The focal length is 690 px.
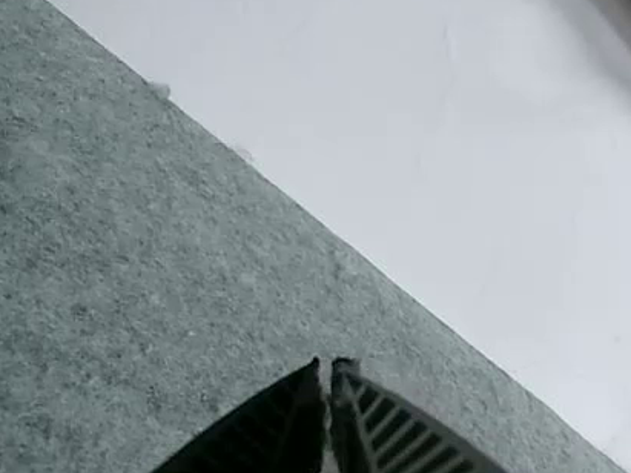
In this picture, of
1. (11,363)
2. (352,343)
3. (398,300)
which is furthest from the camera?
(398,300)

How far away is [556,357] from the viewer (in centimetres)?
52.4

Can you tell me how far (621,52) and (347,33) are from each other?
0.527ft

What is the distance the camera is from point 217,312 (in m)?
0.326

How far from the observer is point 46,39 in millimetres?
381

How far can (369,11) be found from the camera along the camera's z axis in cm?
40.5

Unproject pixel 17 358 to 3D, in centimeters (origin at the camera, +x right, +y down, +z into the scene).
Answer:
(-9.8, 4.0, 23.4)

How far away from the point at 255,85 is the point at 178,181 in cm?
8.9

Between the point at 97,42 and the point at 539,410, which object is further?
the point at 539,410

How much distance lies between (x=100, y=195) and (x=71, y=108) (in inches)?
2.28

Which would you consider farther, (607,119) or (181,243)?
(607,119)

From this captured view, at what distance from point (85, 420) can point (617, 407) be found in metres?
0.458

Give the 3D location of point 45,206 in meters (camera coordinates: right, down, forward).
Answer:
(-0.110, -0.012, 0.293)

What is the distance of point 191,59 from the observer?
16.73 inches

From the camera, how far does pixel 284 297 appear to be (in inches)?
14.87

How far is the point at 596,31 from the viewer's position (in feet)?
1.312

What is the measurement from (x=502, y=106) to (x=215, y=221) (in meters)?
0.190

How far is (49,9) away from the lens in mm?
405

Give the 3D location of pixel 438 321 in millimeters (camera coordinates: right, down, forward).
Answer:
(91, 63, 505)

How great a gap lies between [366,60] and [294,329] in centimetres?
16.8

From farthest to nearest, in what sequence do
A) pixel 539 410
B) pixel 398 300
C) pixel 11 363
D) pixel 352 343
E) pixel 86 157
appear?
pixel 539 410, pixel 398 300, pixel 352 343, pixel 86 157, pixel 11 363

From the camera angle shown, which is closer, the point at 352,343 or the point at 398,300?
the point at 352,343

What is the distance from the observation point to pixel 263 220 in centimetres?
41.7
